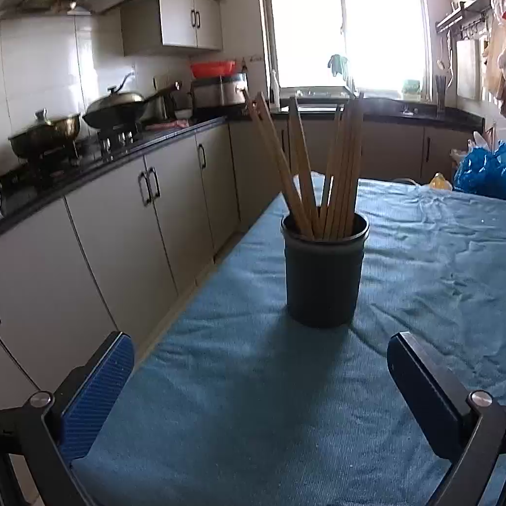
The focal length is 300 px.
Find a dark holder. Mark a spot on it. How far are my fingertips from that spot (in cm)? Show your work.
Where the fingertips would meet: pixel (260, 325), depth ≈ 13.1 cm
Dark holder: pixel (322, 271), depth ≈ 26.0 cm
Ahead = object depth − fingertip depth = 26.0 − 13.1 = 12.9 cm
Right of the fingertips ≈ 5.4 cm
Down from the fingertips ≈ -1.3 cm
Distance = √(ahead² + right² + down²) = √(12.9² + 5.4² + (-1.3)²) = 14.0 cm
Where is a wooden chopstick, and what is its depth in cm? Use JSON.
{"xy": [295, 124], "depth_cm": 29.3}
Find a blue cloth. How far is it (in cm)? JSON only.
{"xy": [257, 428], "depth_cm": 20.2}
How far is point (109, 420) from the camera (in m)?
0.204
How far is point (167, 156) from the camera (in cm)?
118.9
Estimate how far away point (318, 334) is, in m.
0.287
